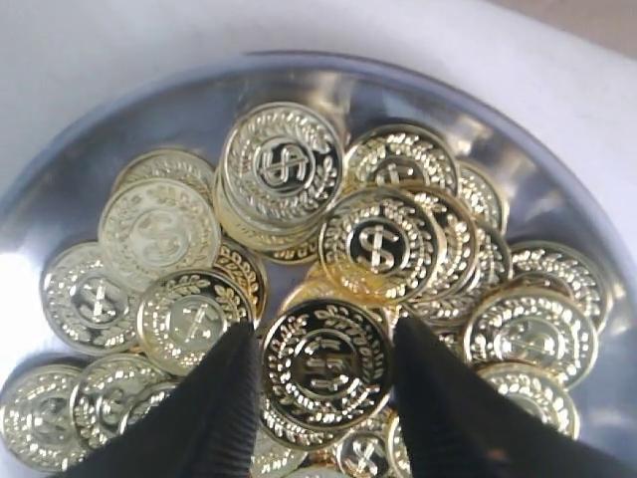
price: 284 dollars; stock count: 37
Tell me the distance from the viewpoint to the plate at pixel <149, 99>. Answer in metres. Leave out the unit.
0.138
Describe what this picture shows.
Many gold-coloured coins with dollar signs are piled in a round silver metal dish, with two dark gripper fingers reaching in around one of them.
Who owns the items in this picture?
The photo can't show who owns them.
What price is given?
284 dollars
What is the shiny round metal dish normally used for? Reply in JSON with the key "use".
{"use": "holding or serving things"}
